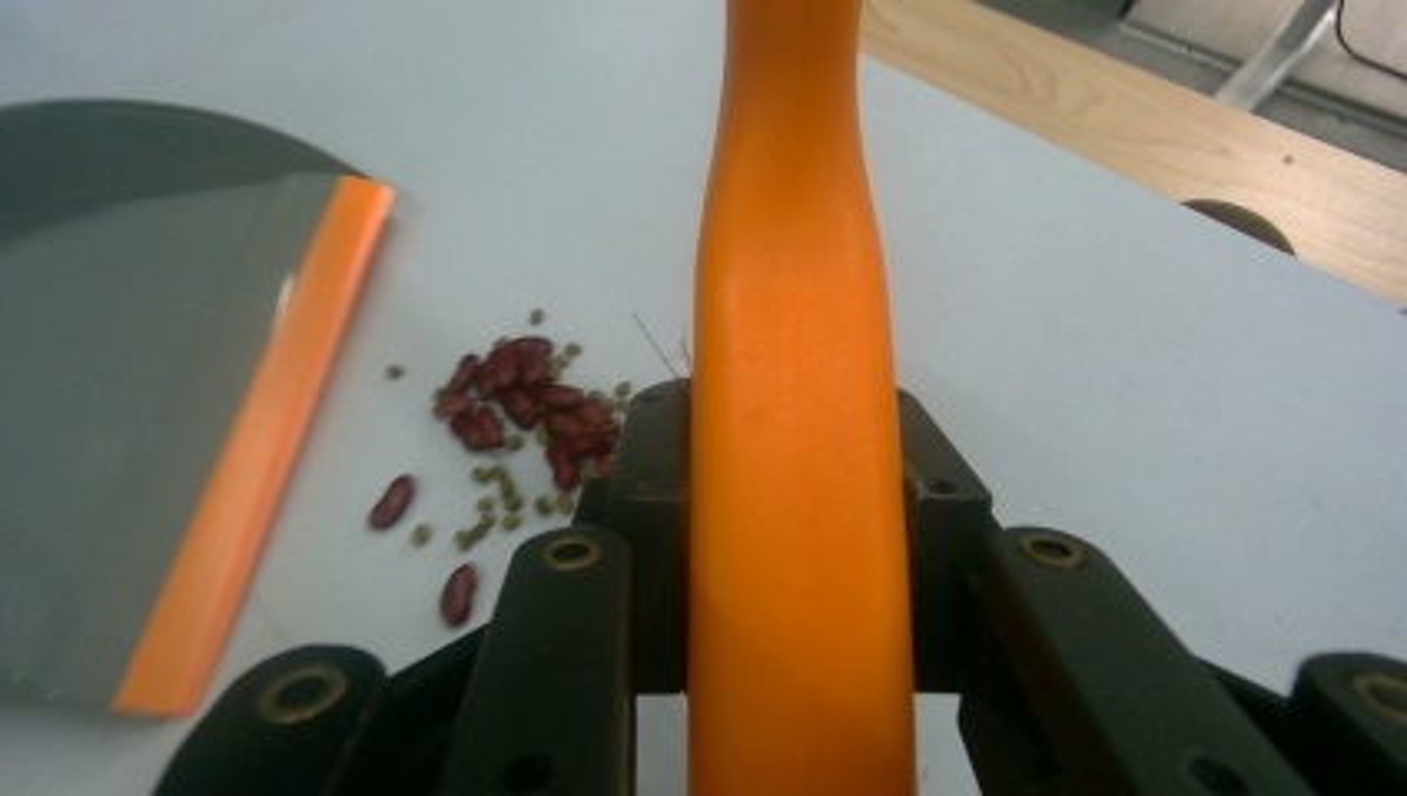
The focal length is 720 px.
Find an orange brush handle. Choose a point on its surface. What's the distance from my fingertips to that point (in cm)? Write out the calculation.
Where the fingertips would meet: pixel (758, 452), depth ≈ 11.2 cm
Orange brush handle: pixel (798, 555), depth ≈ 7.4 cm
Ahead = object depth - fingertip depth = 7.4 - 11.2 = -3.8 cm
Right of the fingertips ≈ 0.1 cm
Down from the fingertips ≈ 0.8 cm
Total distance = sqrt(ahead^2 + right^2 + down^2) = sqrt((-3.8)^2 + 0.1^2 + 0.8^2) = 3.9 cm
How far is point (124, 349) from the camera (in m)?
0.232
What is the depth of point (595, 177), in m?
0.271
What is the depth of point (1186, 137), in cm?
30.8
